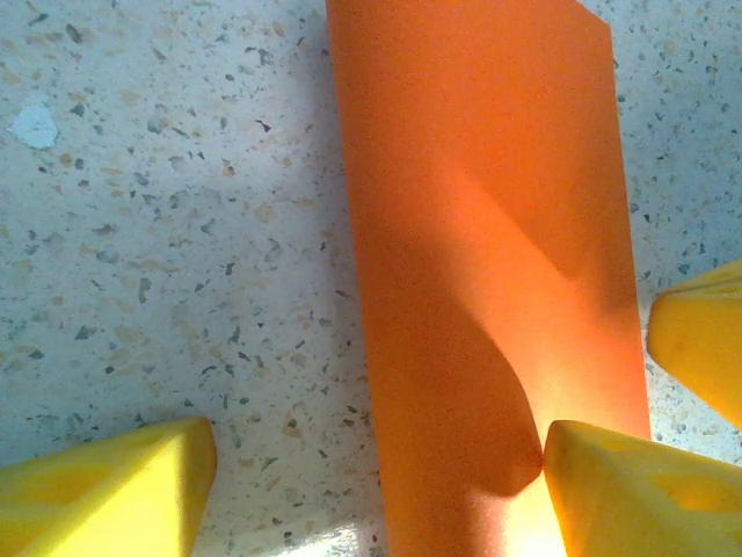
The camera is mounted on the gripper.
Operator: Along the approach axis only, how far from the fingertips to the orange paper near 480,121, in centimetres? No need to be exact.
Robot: That'd be 4 centimetres.
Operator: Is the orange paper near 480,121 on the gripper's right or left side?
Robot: Right for the orange paper near 480,121.
